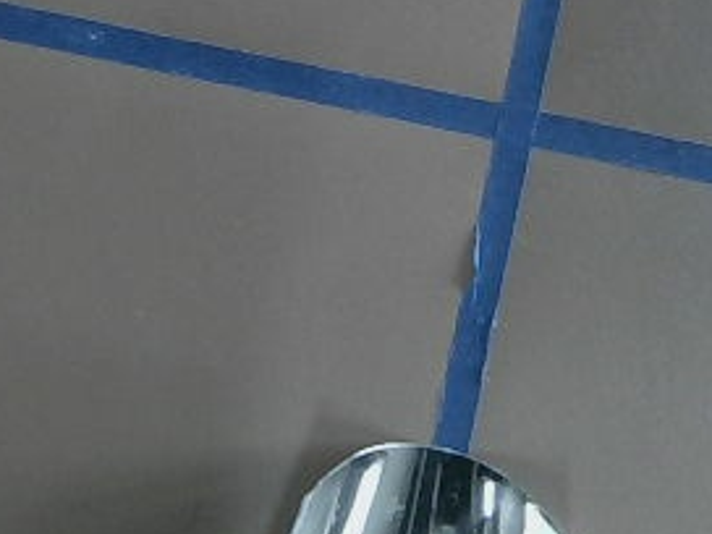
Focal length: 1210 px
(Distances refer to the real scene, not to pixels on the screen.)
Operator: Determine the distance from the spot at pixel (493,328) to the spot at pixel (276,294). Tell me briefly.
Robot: About 6.0 cm.
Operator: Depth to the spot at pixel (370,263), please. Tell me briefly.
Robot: The spot at pixel (370,263) sits about 33.1 cm away.
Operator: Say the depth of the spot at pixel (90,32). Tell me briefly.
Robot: The camera is 32.7 cm from the spot at pixel (90,32).
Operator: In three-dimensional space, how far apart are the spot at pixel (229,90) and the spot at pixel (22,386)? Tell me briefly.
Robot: They're about 9.8 cm apart.
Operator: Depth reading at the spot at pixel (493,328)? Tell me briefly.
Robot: The spot at pixel (493,328) sits about 33.3 cm away.
